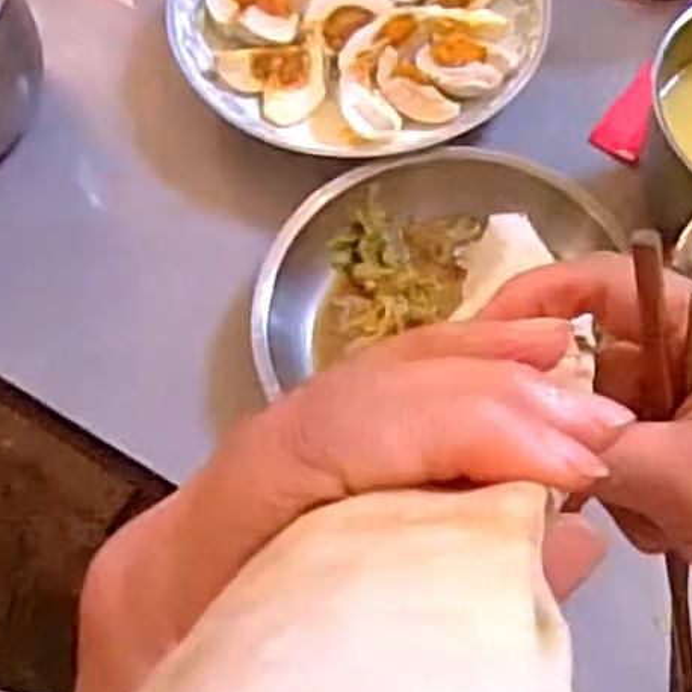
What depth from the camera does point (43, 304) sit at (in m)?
0.559

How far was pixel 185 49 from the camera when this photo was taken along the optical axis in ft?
1.860

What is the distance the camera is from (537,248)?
0.351 metres

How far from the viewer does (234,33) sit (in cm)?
58.6

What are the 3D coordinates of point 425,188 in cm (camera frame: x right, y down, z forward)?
(4.3, -8.5, 53.5)

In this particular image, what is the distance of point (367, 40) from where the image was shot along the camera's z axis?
576 millimetres

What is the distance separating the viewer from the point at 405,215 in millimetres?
538

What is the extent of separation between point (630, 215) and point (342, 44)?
19.4 centimetres

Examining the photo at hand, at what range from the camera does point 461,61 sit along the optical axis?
1.812 feet

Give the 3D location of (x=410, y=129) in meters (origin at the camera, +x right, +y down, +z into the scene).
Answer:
(0.036, -0.121, 0.556)

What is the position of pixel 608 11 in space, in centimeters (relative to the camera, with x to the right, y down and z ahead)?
(17.0, -21.8, 62.9)

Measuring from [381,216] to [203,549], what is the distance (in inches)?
15.23

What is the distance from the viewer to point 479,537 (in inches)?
5.56

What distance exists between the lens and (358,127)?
556mm
